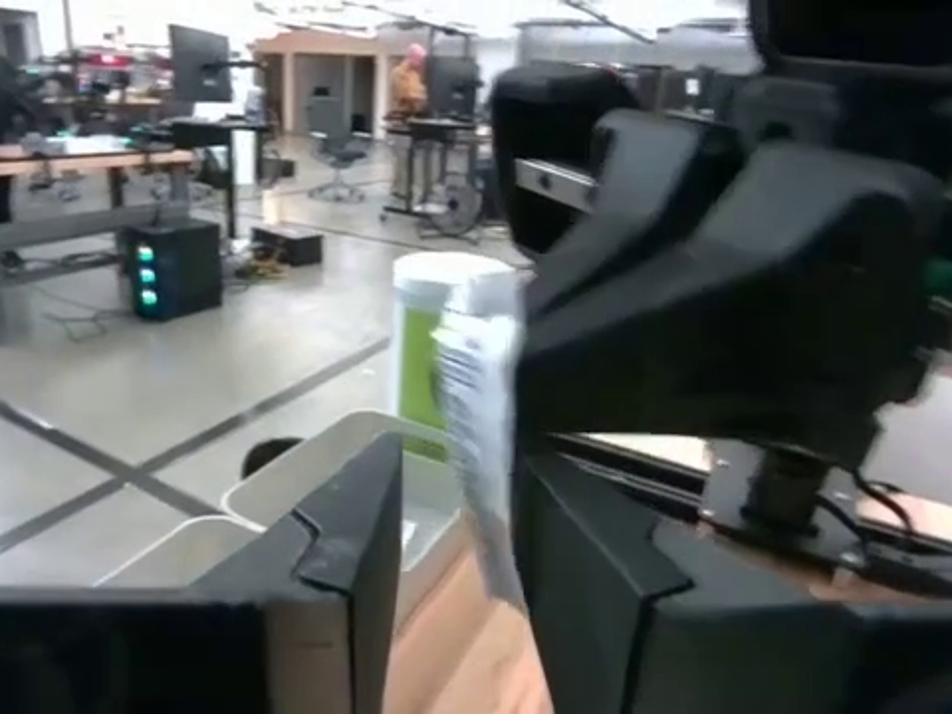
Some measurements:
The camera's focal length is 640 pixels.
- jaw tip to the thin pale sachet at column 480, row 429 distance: 1 cm
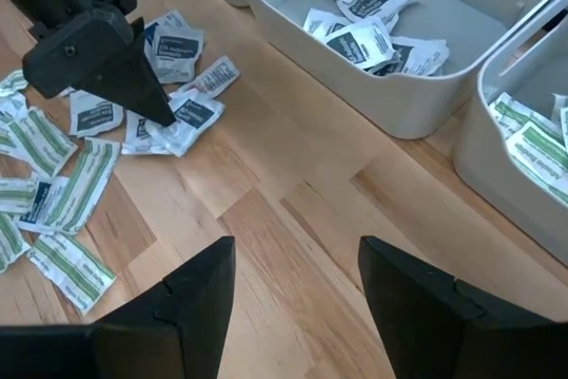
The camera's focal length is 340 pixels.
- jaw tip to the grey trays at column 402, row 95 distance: 12 cm
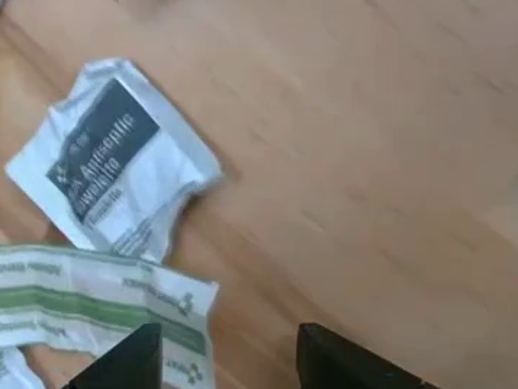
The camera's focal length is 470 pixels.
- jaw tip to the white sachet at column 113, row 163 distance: 6 cm
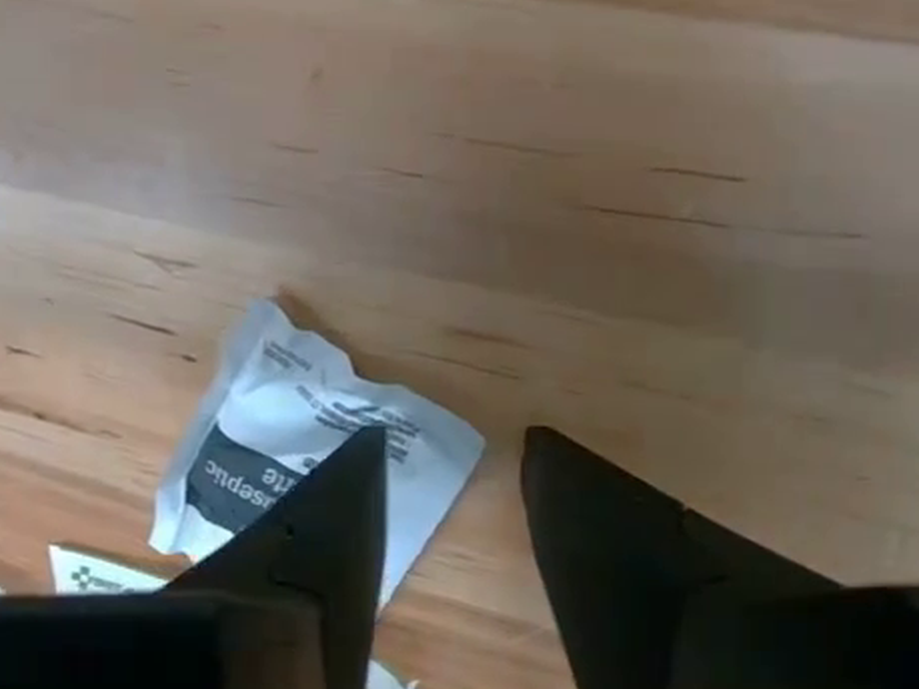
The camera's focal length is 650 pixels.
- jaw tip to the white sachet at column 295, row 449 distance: 3 cm
